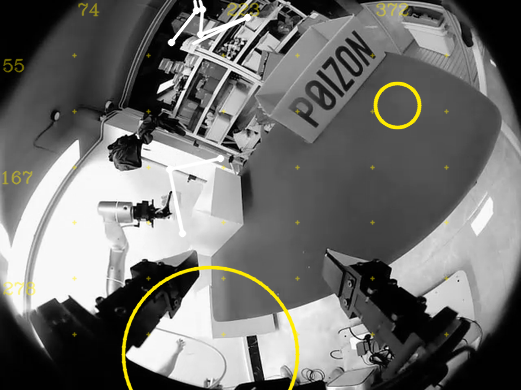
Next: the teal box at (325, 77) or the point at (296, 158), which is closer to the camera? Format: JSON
{"value": "teal box at (325, 77)"}
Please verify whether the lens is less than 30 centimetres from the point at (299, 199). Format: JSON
{"value": false}
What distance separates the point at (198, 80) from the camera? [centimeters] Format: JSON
{"value_cm": 195.6}
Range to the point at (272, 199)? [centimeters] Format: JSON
{"value_cm": 55.8}
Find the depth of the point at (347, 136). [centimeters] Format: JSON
{"value_cm": 36.0}
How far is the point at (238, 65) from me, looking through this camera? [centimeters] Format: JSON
{"value_cm": 170.7}
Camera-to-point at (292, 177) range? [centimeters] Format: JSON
{"value_cm": 50.3}
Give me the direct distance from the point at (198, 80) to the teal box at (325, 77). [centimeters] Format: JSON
{"value_cm": 236.8}
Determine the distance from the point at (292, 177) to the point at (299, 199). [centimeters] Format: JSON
{"value_cm": 8.4}
